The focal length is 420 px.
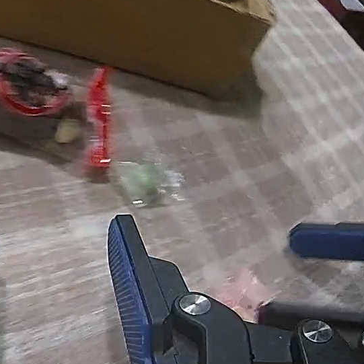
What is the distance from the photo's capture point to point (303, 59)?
0.353 meters

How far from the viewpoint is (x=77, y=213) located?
6.66 inches

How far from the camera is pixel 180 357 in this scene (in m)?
0.076

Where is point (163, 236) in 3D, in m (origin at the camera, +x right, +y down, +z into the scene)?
(-0.008, 0.024, 0.183)

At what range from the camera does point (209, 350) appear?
74 mm

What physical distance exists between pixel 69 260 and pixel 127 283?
0.066 meters

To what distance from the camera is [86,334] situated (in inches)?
5.63

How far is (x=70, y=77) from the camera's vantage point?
210mm

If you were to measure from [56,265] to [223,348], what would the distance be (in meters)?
0.095

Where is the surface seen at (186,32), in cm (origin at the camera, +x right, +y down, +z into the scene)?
(0.5, -7.7, 20.8)

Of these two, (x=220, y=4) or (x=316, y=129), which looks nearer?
(x=220, y=4)

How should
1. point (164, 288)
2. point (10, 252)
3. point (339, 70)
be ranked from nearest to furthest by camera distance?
point (164, 288) < point (10, 252) < point (339, 70)

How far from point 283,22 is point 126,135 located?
0.257 m

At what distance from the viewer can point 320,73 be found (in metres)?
0.355

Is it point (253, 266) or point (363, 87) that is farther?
point (363, 87)

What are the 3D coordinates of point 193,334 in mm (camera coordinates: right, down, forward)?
(4, 31, 81)

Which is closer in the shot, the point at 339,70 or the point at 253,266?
the point at 253,266

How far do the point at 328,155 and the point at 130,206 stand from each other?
6.47 inches

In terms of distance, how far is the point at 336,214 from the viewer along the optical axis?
0.250 metres

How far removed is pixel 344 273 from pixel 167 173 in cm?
12.1

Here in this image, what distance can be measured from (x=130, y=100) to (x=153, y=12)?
51 millimetres

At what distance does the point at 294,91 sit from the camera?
0.312 meters

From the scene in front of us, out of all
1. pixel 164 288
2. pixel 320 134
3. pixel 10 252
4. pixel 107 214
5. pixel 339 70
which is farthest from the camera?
pixel 339 70
